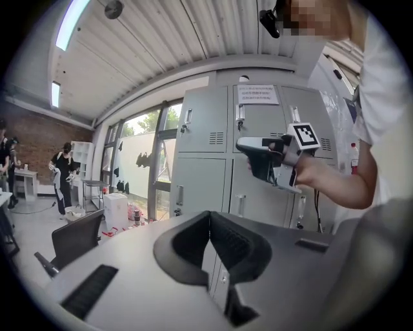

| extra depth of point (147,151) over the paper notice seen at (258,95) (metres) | 1.15 |
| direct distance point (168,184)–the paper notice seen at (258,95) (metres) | 1.43 |
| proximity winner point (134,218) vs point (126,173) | point (134,218) |
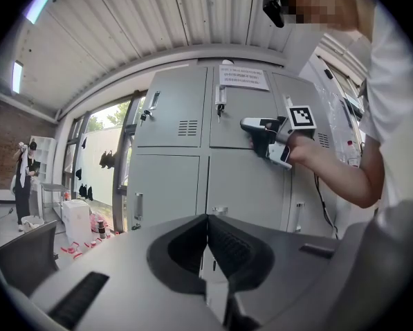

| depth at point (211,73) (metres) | 0.39 |
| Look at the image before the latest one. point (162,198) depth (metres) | 1.40 |
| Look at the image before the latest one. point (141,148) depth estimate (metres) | 1.64 |
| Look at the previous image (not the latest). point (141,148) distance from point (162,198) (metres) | 1.02 |
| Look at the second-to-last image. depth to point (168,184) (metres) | 1.36 |
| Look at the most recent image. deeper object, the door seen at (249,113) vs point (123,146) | point (123,146) |
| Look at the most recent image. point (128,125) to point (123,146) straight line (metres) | 0.29 |
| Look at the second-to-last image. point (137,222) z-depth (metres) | 1.19 |
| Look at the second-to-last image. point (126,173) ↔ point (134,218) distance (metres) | 1.00 |
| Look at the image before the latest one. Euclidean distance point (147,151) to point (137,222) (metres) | 1.20 |
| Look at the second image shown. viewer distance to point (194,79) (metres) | 0.39 |
